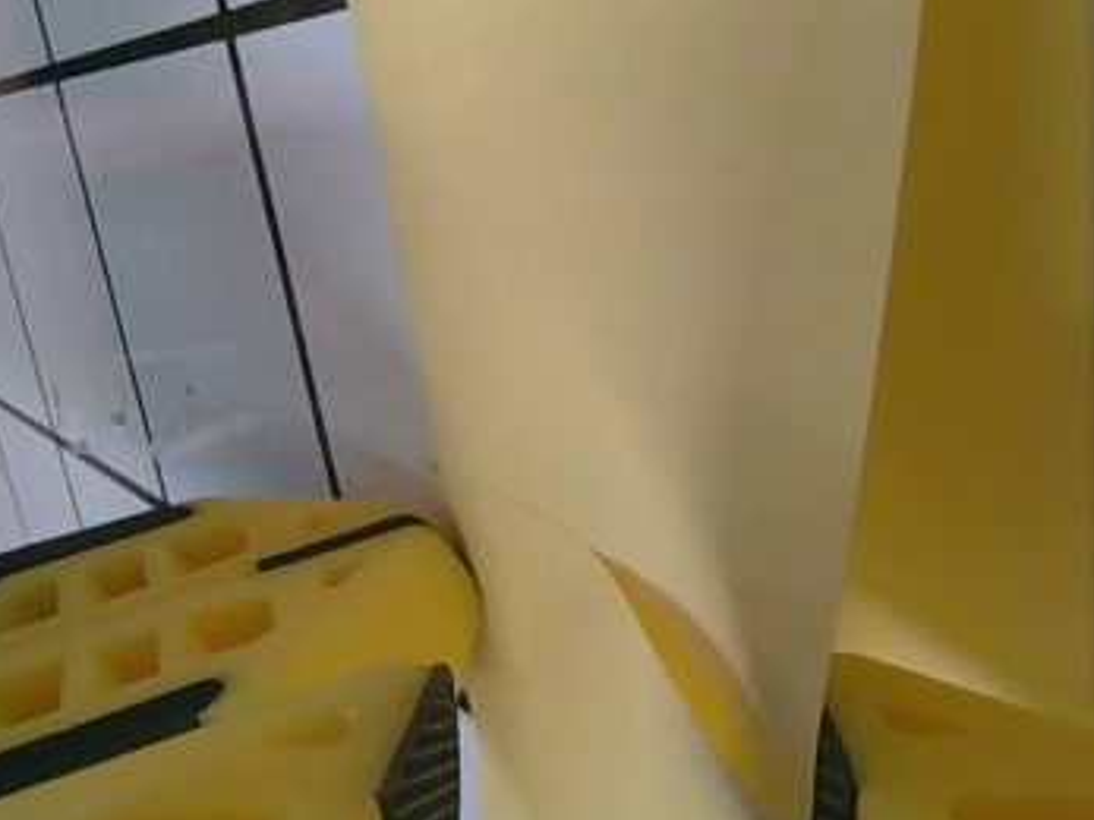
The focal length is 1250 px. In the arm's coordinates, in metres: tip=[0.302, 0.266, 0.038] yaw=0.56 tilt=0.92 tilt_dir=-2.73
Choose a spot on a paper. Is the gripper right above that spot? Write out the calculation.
Paper: pixel (654, 124)
Going straight down, the gripper lands at: (813, 615)
Error right in the picture ~ -0.022 m
Error up in the picture ~ 0.039 m
Picture right, in the arm's axes = (cos(yaw), sin(yaw)) = (cos(0.56), sin(0.56)) = (0.847, 0.531)
Picture up, in the arm's axes = (-sin(yaw), cos(yaw)) = (-0.531, 0.847)
Move = error right * picture right + error up * picture up = -0.022 * (0.847, 0.531) + 0.039 * (-0.531, 0.847) = (-0.039, 0.021) m
Target = tip + move = (0.302, 0.266) + (-0.039, 0.021) = (0.263, 0.287) m
Length of the move = sqrt((-0.039)**2 + 0.021**2) = 0.044 m
Lined up (within 0.02 m)? 0.044 >= 0.02, so no
